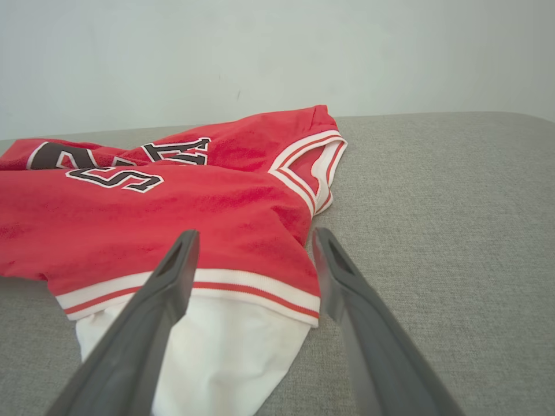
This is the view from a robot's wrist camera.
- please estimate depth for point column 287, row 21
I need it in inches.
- That's 19.7 in.
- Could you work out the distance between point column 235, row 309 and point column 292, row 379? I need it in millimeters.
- Around 47 mm.
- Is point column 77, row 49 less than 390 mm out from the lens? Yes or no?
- no
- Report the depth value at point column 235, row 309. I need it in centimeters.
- The depth is 15.2 cm.
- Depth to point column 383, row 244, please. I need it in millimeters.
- It's about 200 mm away.
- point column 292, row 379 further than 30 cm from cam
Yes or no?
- no
